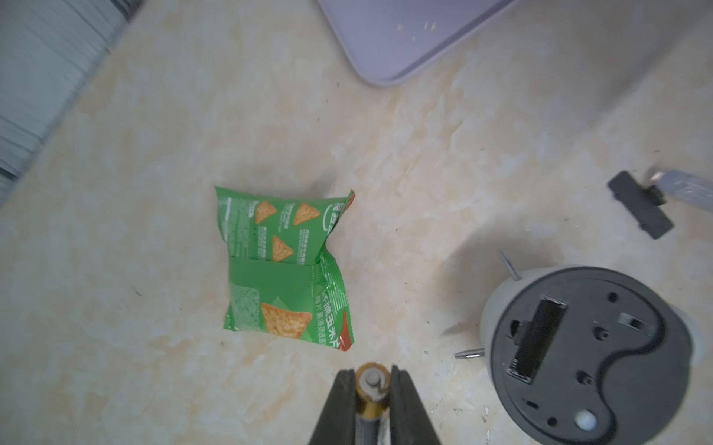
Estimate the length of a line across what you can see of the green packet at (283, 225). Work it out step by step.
Physical span ≈ 4.5 cm
Edge pixels: (282, 261), (284, 199)
Apparent span = √((284 − 282)² + (261 − 199)²) = 62 px
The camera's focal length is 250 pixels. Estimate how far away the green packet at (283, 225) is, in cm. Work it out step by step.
Distance from the camera = focal length × physical span / apparent span = 250 × 4.5 / 62 = 18.1 cm
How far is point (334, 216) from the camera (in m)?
0.181
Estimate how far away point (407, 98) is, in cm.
21.4
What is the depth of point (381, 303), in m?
0.225
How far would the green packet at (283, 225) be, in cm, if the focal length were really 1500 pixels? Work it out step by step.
Distance from the camera = focal length × physical span / apparent span = 1500 × 4.5 / 62 = 108.9 cm
